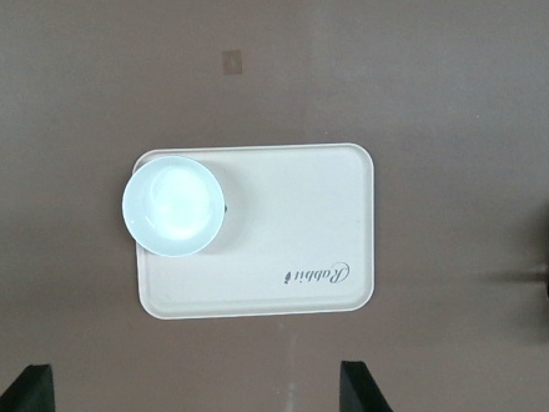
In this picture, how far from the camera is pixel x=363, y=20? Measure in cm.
60.9 cm from the camera.
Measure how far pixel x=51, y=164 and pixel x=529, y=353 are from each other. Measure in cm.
Straight line: 68.7 cm.
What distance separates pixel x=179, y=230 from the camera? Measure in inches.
I'd estimate 23.4 in.
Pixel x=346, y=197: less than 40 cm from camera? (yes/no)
No.
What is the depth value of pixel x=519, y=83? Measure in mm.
It's 646 mm away.
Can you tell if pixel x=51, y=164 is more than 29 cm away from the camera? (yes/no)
Yes.
